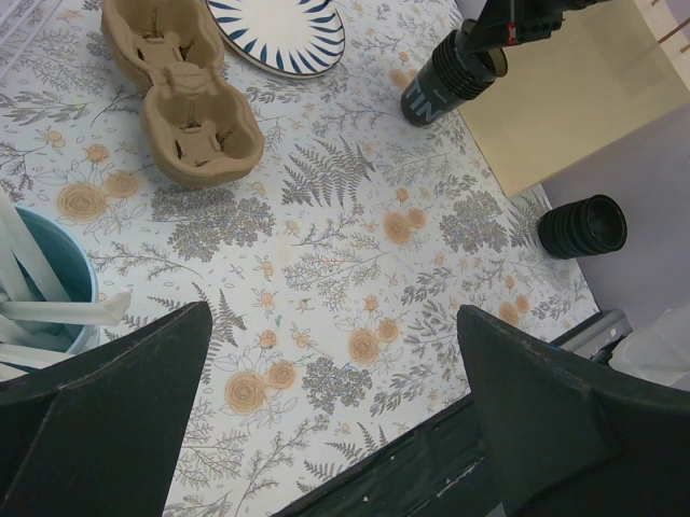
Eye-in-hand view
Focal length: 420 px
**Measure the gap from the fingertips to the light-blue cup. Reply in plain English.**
The gap from the gripper tips to the light-blue cup is around 204 millimeters.

